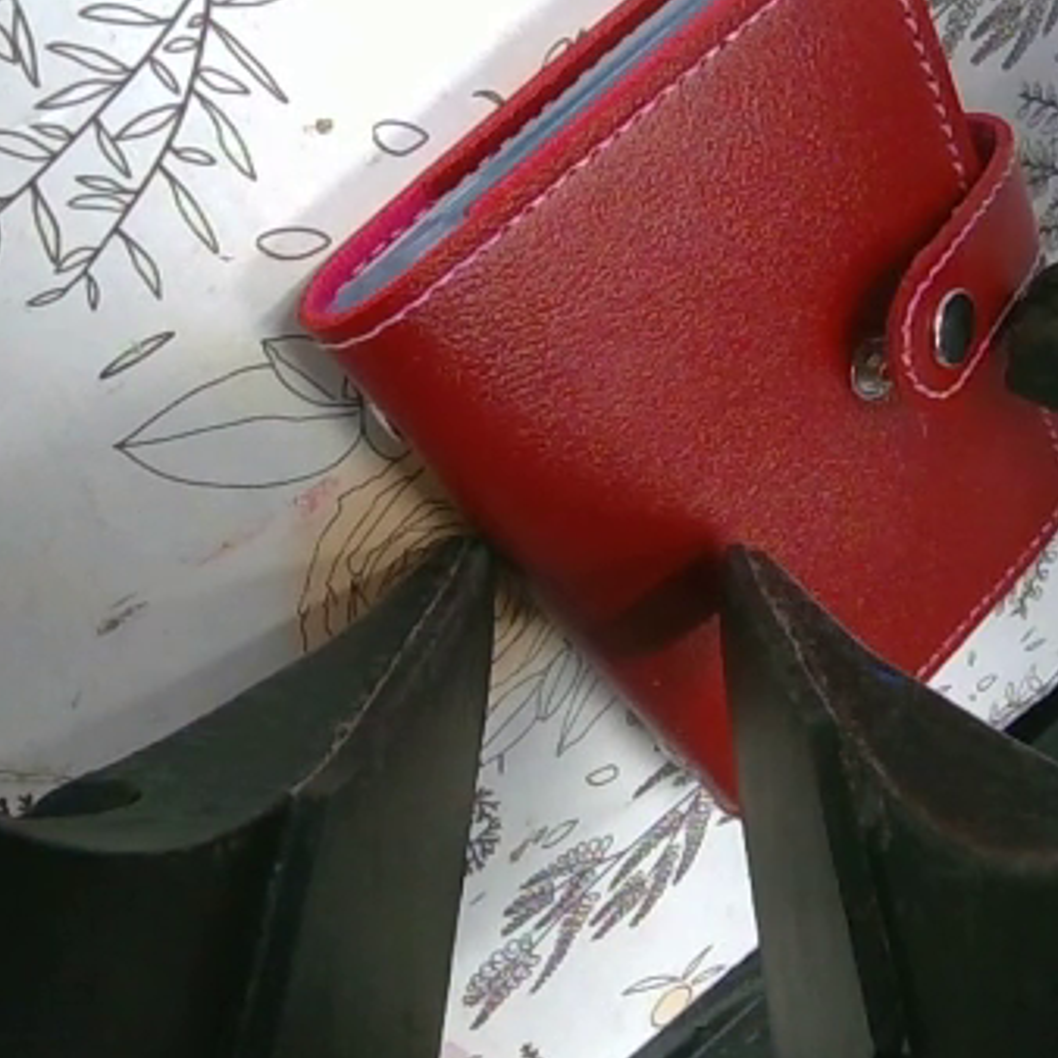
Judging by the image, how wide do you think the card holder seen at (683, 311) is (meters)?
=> It measures about 0.082 meters.
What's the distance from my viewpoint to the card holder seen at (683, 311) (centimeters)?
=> Depth: 13.5 centimeters.
